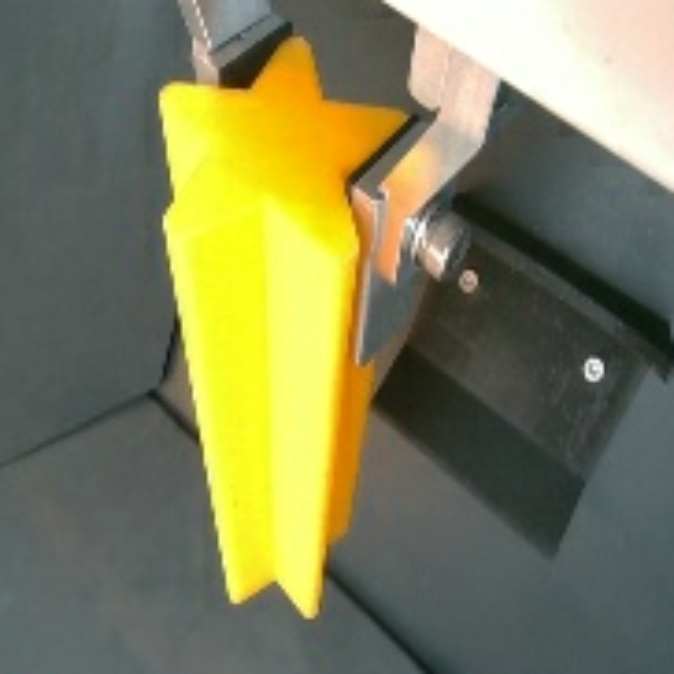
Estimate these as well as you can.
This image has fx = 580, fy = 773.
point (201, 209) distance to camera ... 0.109 m
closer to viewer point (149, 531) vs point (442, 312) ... point (442, 312)
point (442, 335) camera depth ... 0.361 m
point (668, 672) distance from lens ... 0.339 m
